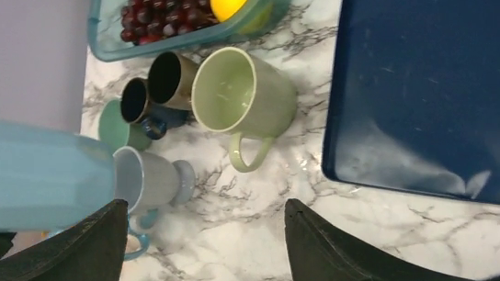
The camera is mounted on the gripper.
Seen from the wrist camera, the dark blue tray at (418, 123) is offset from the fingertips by 0.184 metres to the right.
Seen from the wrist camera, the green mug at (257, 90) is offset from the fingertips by 0.043 metres to the right.
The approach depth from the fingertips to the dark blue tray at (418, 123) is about 0.150 metres.
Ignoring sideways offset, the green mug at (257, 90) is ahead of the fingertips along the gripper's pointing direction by 0.189 metres.
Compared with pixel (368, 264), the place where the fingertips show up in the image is higher.
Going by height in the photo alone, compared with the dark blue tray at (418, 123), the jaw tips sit lower.
